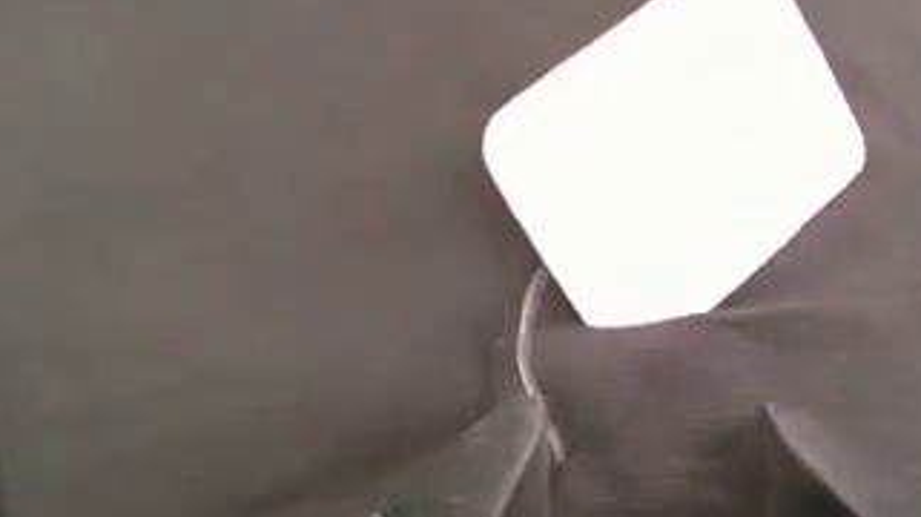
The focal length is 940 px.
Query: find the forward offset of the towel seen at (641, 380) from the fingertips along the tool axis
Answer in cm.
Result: 2.0 cm.
